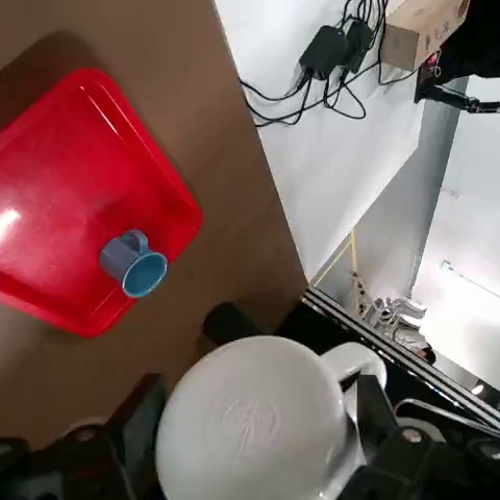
* **fingertip-to-white cup at (256, 426) distance:** 0.026m
